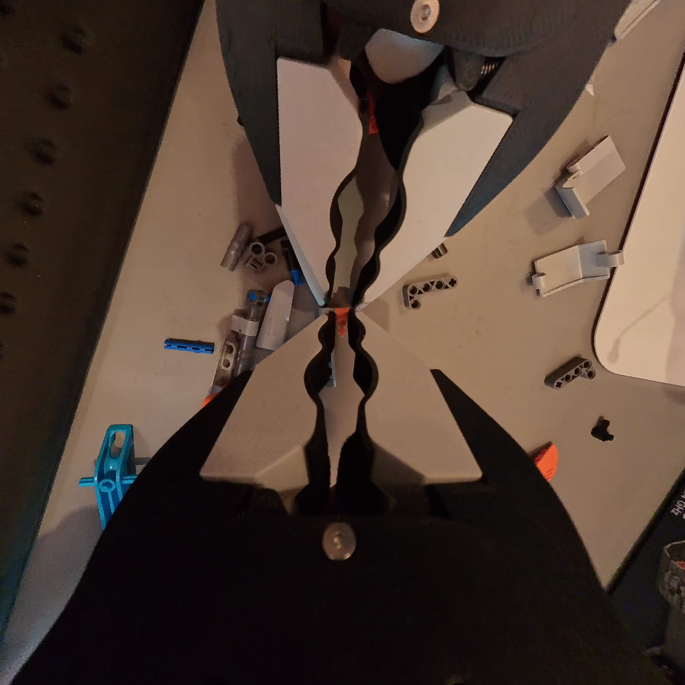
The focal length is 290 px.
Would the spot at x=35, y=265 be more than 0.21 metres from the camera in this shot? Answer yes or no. No.
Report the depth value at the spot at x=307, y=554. 0.048 metres.
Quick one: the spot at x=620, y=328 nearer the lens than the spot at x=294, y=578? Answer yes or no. No.
